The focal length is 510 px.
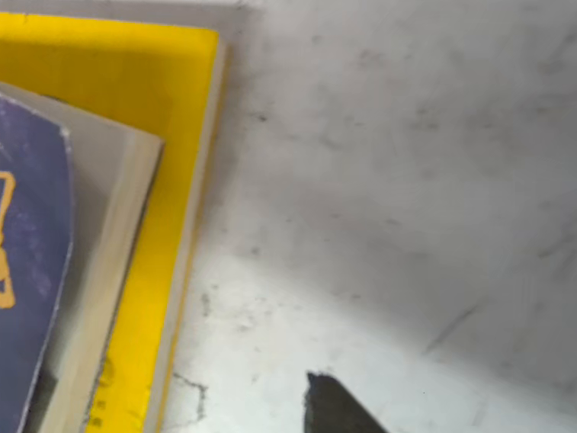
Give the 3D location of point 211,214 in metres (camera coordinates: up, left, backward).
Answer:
(0.000, 0.026, -0.175)

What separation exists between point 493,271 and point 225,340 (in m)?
0.076

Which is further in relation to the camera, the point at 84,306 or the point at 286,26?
the point at 286,26

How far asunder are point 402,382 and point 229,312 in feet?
0.160

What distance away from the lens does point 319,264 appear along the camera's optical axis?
17.1 cm

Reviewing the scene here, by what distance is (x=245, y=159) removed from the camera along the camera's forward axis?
0.173m

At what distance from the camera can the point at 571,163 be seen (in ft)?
0.533

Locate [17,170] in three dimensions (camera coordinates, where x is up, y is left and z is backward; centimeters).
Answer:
(1.1, 7.8, -13.8)

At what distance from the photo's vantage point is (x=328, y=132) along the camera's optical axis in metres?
0.170

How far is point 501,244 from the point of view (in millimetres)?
165

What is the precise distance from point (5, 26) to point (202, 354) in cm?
13.2

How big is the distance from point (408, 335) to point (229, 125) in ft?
0.247

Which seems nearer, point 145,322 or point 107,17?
point 145,322

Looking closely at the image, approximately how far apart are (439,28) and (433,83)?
0.015 m

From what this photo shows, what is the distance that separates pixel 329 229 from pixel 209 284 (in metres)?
0.041

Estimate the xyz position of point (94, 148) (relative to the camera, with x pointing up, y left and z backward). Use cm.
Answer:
(1.8, 5.7, -14.6)

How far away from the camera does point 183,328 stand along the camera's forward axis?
0.579ft

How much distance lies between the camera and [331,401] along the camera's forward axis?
9.6 cm

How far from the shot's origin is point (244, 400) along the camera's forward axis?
0.571ft

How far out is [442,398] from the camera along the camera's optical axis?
0.549 feet
